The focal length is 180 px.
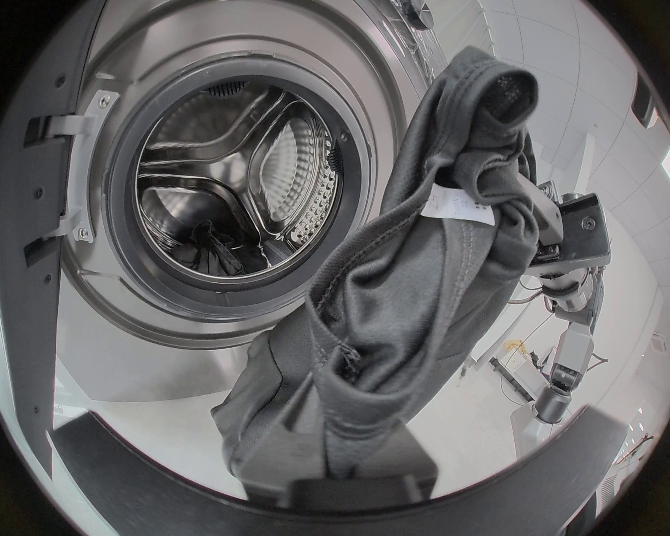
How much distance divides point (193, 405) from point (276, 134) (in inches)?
25.61

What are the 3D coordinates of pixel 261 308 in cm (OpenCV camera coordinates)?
(-11.8, 6.6, 27.8)

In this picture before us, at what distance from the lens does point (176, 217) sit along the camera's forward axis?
34.7cm

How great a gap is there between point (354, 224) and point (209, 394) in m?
0.490

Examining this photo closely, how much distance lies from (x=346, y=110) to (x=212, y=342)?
0.376 meters

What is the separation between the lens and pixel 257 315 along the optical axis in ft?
0.934

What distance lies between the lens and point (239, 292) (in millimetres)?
290

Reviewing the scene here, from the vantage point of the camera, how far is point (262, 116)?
317 mm

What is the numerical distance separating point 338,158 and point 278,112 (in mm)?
257

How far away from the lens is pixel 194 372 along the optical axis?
25.6 cm

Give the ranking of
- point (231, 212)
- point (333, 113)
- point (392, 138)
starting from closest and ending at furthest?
point (333, 113) < point (392, 138) < point (231, 212)

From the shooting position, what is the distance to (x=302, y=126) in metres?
0.396

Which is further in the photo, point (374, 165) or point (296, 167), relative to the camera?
point (296, 167)

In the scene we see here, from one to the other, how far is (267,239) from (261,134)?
0.299 m

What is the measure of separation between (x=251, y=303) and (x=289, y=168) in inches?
14.81

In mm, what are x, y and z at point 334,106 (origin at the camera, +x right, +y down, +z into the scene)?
(0, -166, 148)

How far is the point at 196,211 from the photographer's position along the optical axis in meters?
0.369

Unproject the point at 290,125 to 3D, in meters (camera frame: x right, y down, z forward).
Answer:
(-0.110, -0.356, 0.376)

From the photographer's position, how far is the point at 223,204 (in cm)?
39.7

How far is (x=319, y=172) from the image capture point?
1.618ft

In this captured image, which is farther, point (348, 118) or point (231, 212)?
point (231, 212)

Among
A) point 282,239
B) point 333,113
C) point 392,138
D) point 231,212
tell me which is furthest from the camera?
point 282,239
